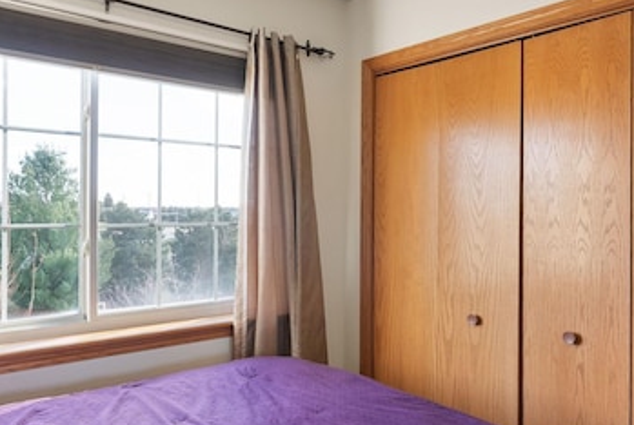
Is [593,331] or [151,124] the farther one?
[151,124]

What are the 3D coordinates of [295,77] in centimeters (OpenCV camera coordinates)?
(-12, -68, 263)

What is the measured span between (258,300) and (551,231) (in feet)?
4.24

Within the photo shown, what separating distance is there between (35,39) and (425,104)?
68.1 inches

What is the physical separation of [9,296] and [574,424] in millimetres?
2255

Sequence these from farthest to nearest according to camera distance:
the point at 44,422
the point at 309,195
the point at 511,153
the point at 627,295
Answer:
the point at 309,195 → the point at 511,153 → the point at 627,295 → the point at 44,422

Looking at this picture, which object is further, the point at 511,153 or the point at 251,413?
the point at 511,153

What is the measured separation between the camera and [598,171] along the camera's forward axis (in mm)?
2001

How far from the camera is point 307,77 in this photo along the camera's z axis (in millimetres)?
2791

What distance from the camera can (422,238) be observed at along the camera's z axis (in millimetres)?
2582

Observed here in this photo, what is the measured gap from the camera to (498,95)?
2311 millimetres

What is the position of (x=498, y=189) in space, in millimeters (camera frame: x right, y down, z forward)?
(774, -94, 2291)

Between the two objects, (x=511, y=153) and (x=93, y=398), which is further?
(x=511, y=153)

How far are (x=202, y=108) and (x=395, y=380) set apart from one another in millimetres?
1691

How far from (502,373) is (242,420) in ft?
4.10

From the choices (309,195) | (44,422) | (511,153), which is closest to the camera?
(44,422)

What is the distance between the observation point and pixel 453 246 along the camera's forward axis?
2447 millimetres

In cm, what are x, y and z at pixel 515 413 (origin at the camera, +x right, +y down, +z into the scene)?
(82, 84, 221)

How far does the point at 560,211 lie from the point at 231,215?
149 centimetres

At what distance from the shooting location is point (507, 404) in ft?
7.32

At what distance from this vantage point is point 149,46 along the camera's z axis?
225cm

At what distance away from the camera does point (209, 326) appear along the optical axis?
92.8 inches

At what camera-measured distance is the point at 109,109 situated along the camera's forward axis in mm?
2225
